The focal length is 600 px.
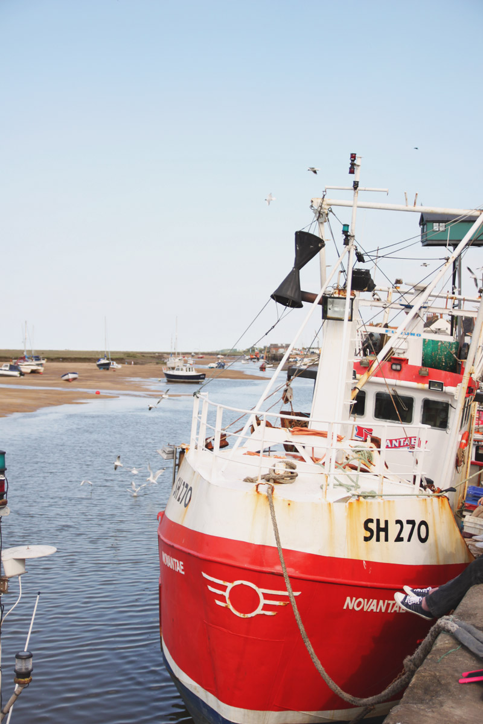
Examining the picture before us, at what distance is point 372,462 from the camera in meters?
9.47

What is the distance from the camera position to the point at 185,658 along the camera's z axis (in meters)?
7.91

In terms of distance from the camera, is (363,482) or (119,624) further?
(119,624)

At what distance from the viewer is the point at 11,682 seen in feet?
28.2

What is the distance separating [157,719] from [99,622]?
2.82 m

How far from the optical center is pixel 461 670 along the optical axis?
551 cm

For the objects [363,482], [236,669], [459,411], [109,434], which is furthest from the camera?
[109,434]

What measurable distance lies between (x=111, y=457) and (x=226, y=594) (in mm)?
20975

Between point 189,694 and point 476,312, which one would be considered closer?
point 189,694

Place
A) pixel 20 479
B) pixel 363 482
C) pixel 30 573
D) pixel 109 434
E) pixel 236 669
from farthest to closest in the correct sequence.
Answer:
1. pixel 109 434
2. pixel 20 479
3. pixel 30 573
4. pixel 363 482
5. pixel 236 669

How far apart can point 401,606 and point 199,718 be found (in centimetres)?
313

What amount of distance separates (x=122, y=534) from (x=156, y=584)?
11.0 feet

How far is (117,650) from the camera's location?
10.0m

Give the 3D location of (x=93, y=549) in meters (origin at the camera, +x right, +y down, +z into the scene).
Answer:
(-3.57, 4.52, 14.49)

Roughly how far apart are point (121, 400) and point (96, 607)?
4897 centimetres

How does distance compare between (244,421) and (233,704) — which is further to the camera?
(244,421)

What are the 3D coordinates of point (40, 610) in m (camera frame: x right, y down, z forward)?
(-3.77, 4.66, 11.27)

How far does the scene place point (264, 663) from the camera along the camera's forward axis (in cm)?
711

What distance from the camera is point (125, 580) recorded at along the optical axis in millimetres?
12844

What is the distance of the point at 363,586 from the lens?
23.7 feet

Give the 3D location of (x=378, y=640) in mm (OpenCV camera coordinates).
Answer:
(1708, 3480, 7512)

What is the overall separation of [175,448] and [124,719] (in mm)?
5016

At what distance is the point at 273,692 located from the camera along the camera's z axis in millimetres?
7227
